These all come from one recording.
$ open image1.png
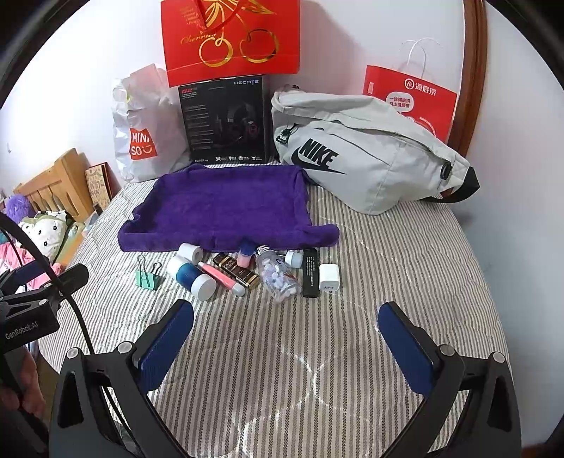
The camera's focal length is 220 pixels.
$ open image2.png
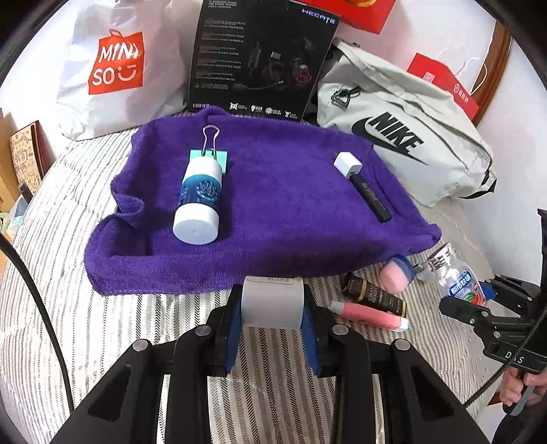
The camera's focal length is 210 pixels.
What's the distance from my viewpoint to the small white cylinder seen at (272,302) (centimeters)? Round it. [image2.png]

10 cm

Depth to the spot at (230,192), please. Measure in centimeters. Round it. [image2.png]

21 cm

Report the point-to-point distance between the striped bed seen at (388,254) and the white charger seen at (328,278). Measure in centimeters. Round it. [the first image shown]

13 cm

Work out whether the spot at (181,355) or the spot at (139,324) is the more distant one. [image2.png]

the spot at (139,324)

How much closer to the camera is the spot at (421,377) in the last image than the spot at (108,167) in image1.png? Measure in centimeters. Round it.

59 cm

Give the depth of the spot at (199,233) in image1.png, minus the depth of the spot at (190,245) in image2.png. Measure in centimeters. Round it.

15 cm

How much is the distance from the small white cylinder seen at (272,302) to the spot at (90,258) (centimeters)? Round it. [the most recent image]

13 cm

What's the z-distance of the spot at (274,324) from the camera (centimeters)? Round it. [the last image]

10 cm

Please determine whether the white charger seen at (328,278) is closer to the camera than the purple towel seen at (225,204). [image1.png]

yes

